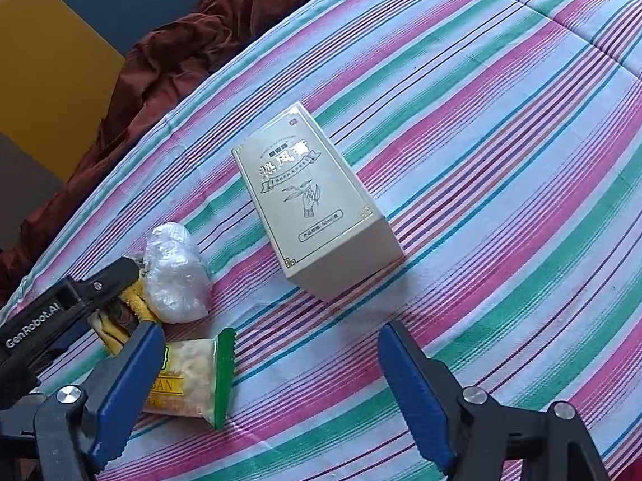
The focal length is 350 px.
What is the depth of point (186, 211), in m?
0.286
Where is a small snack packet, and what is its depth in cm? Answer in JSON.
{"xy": [192, 386], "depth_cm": 19.1}
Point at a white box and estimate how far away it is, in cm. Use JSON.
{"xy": [329, 234], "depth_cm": 15.4}
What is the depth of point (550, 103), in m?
0.159
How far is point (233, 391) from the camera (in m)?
0.197
